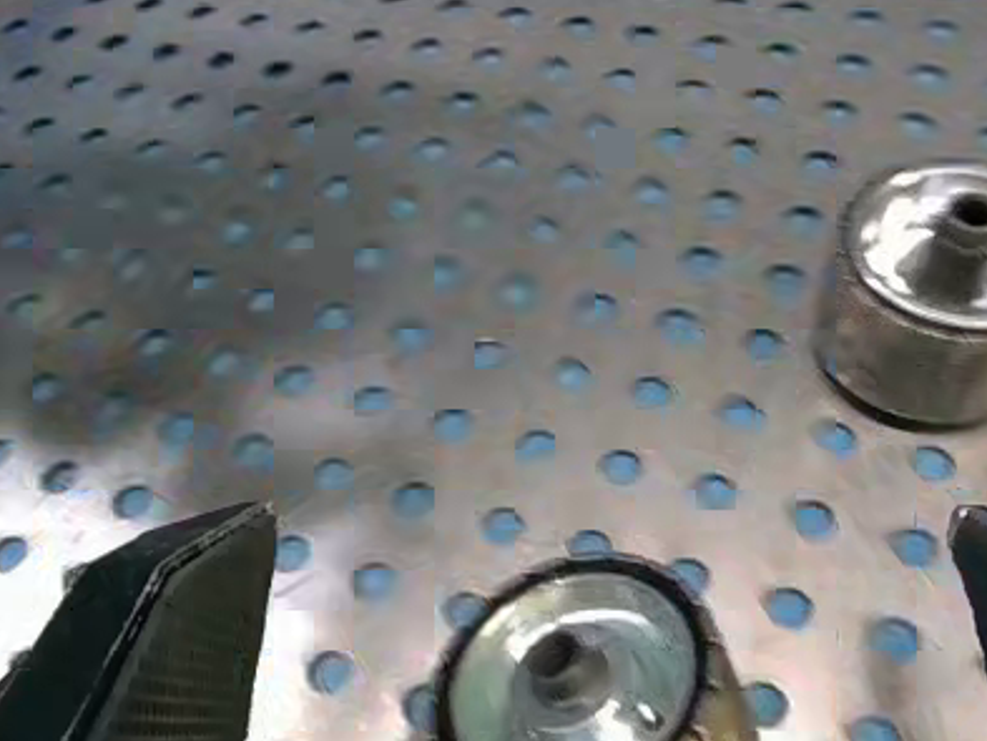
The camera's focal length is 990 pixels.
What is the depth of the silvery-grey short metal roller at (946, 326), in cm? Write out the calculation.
Actual size ~ 4.1 cm
Edges: (925, 422), (984, 165)
Apparent size = sqrt((984 - 925)**2 + (422 - 165)**2) = 264 px
Distance from the camera = focal length * actual size / apparent size = 990 * 4.1 / 264 = 15.4 cm
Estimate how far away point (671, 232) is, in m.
0.18
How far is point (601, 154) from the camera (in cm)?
19.8
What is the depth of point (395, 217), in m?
0.20
